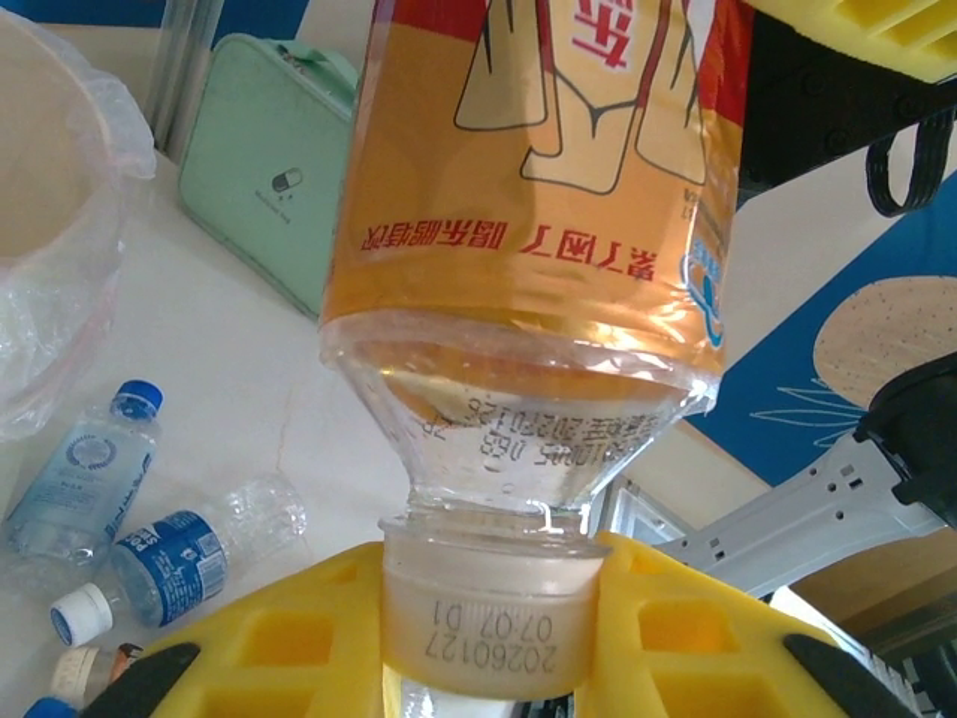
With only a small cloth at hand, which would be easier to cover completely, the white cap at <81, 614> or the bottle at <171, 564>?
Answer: The white cap
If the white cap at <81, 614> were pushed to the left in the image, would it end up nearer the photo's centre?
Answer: No
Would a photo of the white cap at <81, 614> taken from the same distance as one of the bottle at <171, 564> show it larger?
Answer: No
